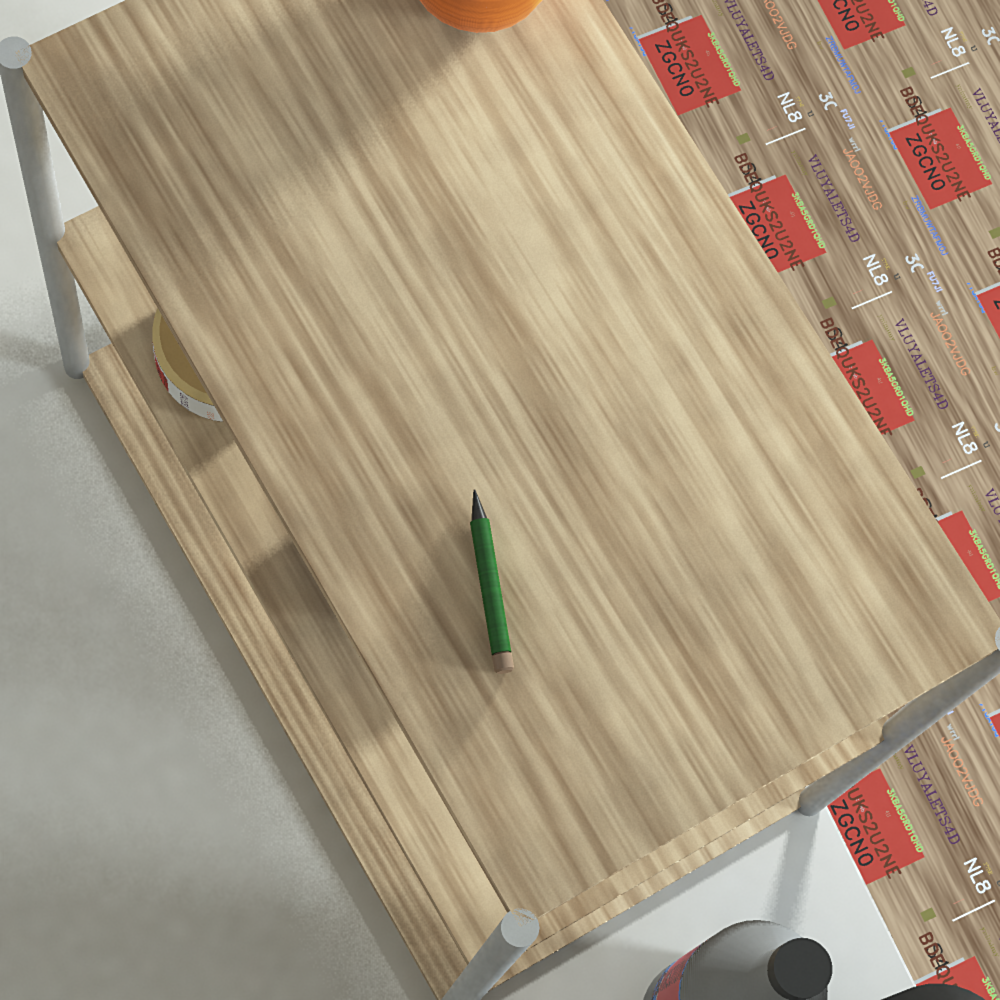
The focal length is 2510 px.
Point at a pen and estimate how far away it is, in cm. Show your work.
Pixel: (490, 589)
Edge pixels: (474, 489), (504, 672)
Apparent span = sqrt((504 - 474)^2 + (672 - 489)^2) = 185 px
Real span: about 8.7 cm
Distance = focal length * real span / apparent span = 2510 * 8.7 / 185 = 118.0 cm
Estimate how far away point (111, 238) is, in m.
1.411
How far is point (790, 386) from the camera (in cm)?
118.8
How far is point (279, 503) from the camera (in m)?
1.148
